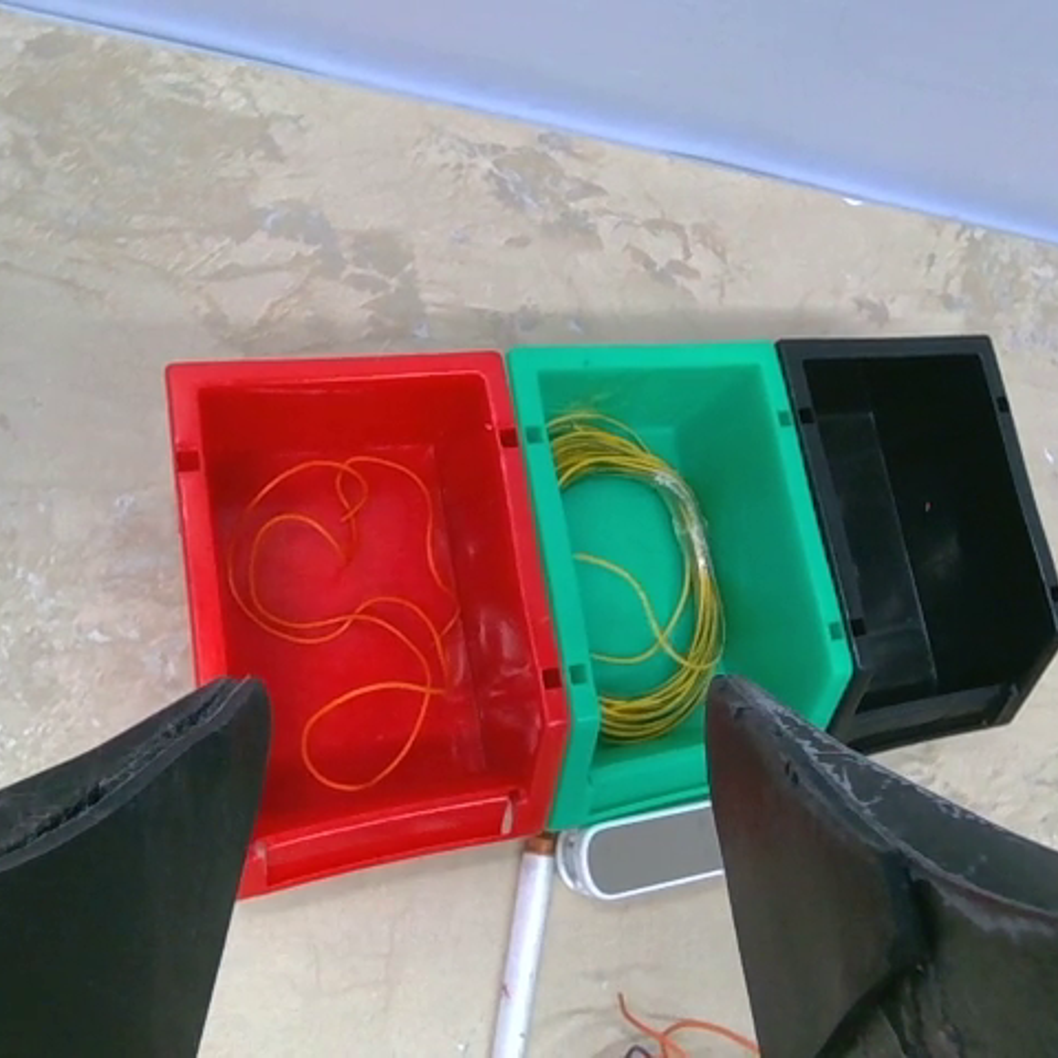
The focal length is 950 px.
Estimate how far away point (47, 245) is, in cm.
38.7
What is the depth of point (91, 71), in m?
0.411
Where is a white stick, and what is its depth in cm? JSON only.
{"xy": [541, 849], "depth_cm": 38.6}
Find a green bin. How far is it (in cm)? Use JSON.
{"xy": [695, 395], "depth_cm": 41.5}
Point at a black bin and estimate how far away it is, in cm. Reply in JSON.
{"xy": [948, 589], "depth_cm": 46.9}
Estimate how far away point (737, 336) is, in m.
0.492
